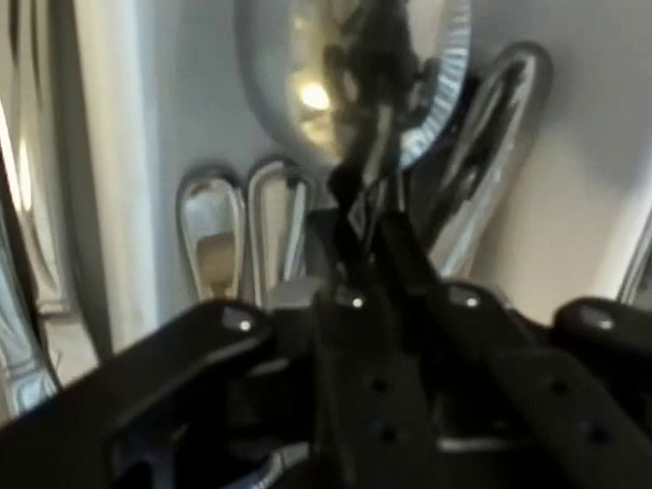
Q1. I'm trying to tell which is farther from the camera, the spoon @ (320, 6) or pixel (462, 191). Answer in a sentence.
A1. Checking the spoon @ (320, 6) against pixel (462, 191), the farther from the camera turns out to be pixel (462, 191).

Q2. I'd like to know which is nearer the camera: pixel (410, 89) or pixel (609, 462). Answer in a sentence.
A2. Between pixel (410, 89) and pixel (609, 462), the one closer to the camera is pixel (609, 462).

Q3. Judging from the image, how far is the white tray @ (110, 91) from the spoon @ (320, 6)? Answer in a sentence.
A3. The segment joining the white tray @ (110, 91) and the spoon @ (320, 6) has a length of 4.2 centimetres.

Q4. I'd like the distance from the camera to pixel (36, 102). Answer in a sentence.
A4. Seen from the camera, pixel (36, 102) lies at a depth of 14.4 centimetres.

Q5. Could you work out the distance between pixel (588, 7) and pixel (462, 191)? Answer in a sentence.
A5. The 3D distance between pixel (588, 7) and pixel (462, 191) comes to 4.7 centimetres.

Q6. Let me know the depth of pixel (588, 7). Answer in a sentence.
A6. In this image, the depth of pixel (588, 7) is roughly 16.6 centimetres.

